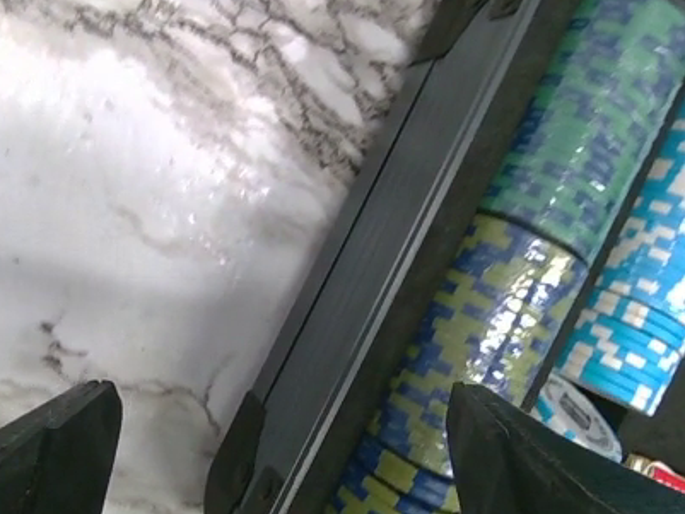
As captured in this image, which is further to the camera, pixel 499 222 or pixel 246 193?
pixel 246 193

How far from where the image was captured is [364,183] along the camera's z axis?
0.679 ft

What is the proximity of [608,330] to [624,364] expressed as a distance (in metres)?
0.011

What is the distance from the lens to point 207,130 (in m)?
0.197

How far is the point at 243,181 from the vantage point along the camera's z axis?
0.204m

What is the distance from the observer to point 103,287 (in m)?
0.189

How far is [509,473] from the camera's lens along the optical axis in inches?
4.03

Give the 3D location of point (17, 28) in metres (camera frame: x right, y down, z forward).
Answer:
(-0.083, -0.058, 0.171)

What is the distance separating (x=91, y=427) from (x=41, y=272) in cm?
7.2

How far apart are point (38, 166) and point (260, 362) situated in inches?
3.51

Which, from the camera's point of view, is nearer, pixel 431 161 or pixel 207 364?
pixel 431 161

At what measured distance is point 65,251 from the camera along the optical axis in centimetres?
18.3

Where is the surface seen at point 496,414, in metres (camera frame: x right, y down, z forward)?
(0.027, 0.028, 0.117)

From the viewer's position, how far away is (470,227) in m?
0.184

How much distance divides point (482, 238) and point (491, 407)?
67 millimetres

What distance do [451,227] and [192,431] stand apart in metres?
0.103

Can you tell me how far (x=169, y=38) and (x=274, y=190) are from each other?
5.2 centimetres

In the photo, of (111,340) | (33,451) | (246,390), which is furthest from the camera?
(246,390)

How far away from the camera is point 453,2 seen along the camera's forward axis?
20.9cm

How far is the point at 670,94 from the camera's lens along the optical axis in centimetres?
18.8

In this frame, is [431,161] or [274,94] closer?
[431,161]

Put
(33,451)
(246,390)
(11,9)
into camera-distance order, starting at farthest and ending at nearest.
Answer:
(246,390) → (11,9) → (33,451)

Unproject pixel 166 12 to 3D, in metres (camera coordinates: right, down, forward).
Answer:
(-0.048, -0.067, 0.187)
